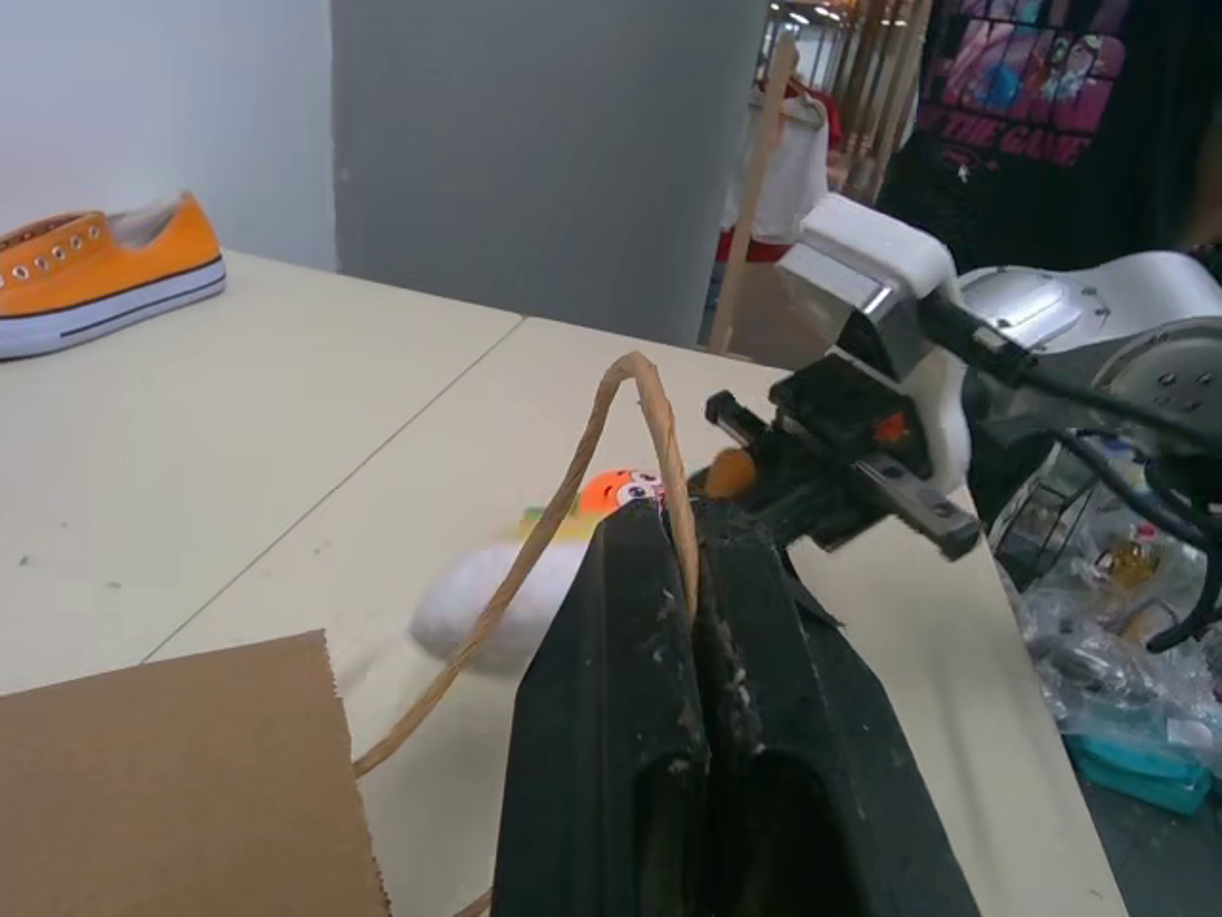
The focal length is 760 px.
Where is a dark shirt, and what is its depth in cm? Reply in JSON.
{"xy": [1066, 109], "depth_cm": 87.8}
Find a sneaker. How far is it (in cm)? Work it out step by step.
Location: (83, 276)
Edge pixels: (80, 212), (118, 327)
Apparent span = sqrt((118 - 80)**2 + (327 - 212)**2) = 121 px
Physical span ~ 8.3 cm
Distance = focal length * physical span / apparent span = 760 * 8.3 / 121 = 52.1 cm
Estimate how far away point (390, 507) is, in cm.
40.5
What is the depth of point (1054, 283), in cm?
26.5
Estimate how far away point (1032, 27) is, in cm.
87.2
